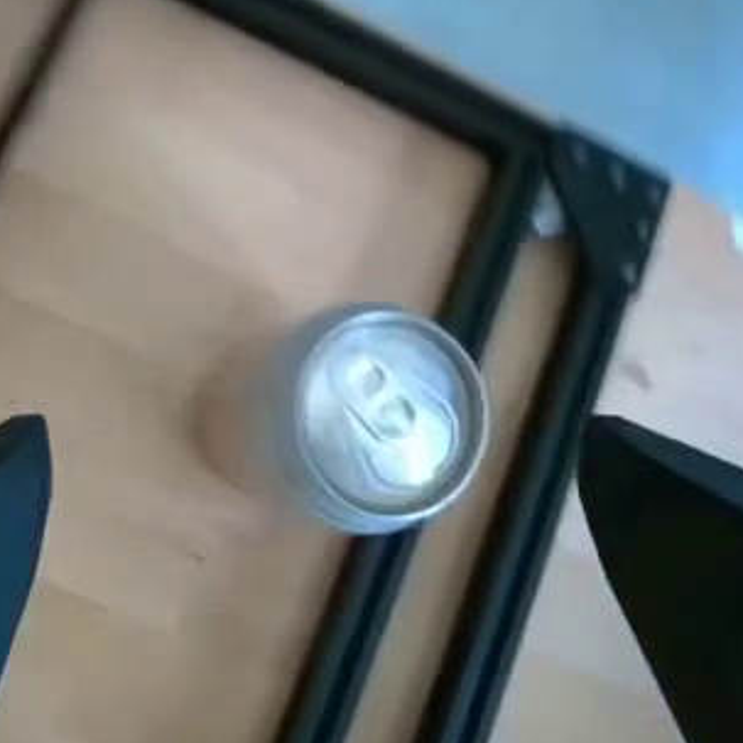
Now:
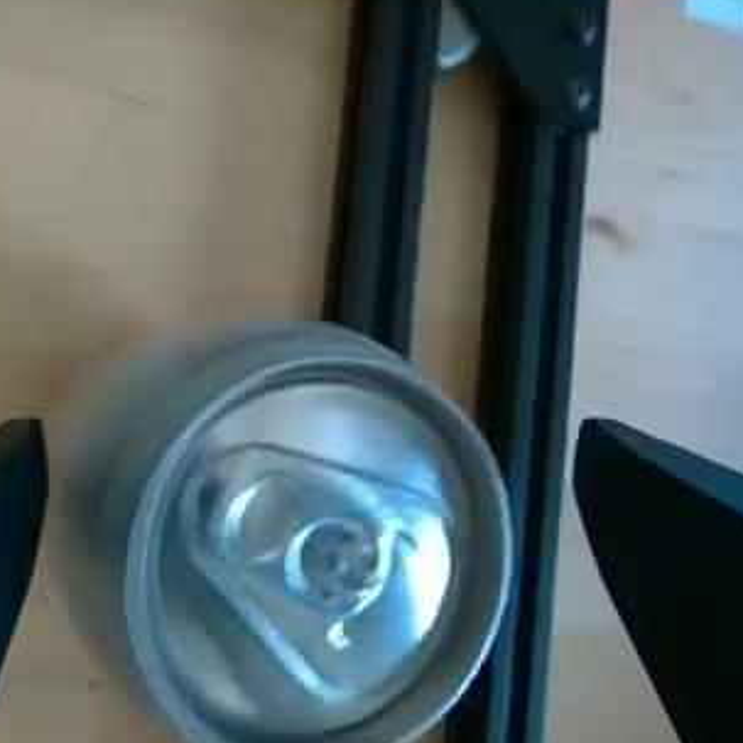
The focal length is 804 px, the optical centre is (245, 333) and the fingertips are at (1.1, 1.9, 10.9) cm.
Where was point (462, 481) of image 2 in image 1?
[467, 403]
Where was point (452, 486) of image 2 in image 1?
[461, 405]
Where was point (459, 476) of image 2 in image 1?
[467, 400]
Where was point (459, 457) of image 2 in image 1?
[469, 388]
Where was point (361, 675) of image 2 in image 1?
[394, 487]
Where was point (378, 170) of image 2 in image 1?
[475, 280]
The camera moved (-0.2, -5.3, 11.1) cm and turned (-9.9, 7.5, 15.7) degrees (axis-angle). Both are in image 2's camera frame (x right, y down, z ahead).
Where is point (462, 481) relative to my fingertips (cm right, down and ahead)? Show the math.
Match in image 1: (467, 403)
Lens distortion: small
With the camera's turn undone = (467, 403) rotated by (9.9, -7.5, -15.7) degrees = (351, 218)
Disparity in y = 218 - 481 = -263 px
Pixels from centre = 218 - 333 = -115 px
Depth = (focal length × move down - pixels from centre × move ahead) / disparity = (804 × (-5.3) - (-115) × 11.1) / (-263) = (-4261.2 - (-1276.5)) / (-263) = -2984.7 / (-263) = 11.3 cm
Right of the camera = (x - centre x) × depth / focal length = (462 - 245) × 11.3 / 804 = 3.0 cm
Down from the camera = (y - centre y) × depth / focal length = (481 - 333) × 11.3 / 804 = 2.1 cm
From the fingertips = (right, down, depth) - fingertips = (3.0, 2.1, 11.3) - (1.1, 1.9, 10.9) = (1.9, 0.2, 0.4) cm
Between the fingers? maybe
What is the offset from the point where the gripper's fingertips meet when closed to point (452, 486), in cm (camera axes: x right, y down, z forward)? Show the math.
Match in image 1: (461, 405)
Lens distortion: small
With the camera's turn undone = (461, 405) rotated by (9.9, -7.5, -15.7) degrees = (346, 221)
Disparity in y = 221 - 486 = -265 px
Pixels from centre = 221 - 333 = -112 px
Depth = (focal length × move down - pixels from centre × move ahead) / disparity = (804 × (-5.3) - (-112) × 11.1) / (-265) = (-4261.2 - (-1243.2)) / (-265) = -3018 / (-265) = 11.4 cm
Right of the camera = (x - centre x) × depth / focal length = (452 - 245) × 11.4 / 804 = 2.9 cm
Down from the camera = (y - centre y) × depth / focal length = (486 - 333) × 11.4 / 804 = 2.2 cm
From the fingertips = (right, down, depth) - fingertips = (2.9, 2.2, 11.4) - (1.1, 1.9, 10.9) = (1.8, 0.3, 0.5) cm
Between the fingers? yes
